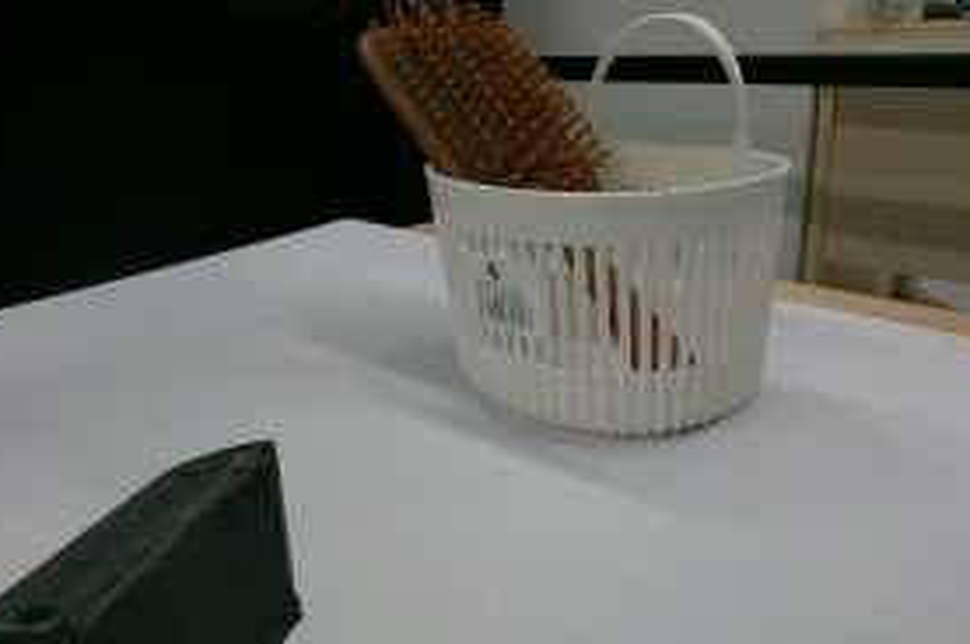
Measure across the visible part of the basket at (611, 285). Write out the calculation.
Actual size ~ 14.1 cm
Opposite edges: (441, 261), (783, 202)
Size in the image = sqrt((783 - 441)**2 + (261 - 202)**2) = 347 px
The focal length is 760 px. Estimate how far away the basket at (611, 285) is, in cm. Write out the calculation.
Distance from the camera = focal length * actual size / size in the image = 760 * 14.1 / 347 = 30.9 cm
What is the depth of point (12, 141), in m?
0.717
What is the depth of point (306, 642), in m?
0.218
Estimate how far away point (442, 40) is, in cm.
33.8
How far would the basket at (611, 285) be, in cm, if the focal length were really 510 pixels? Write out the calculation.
Distance from the camera = focal length * actual size / size in the image = 510 * 14.1 / 347 = 20.7 cm
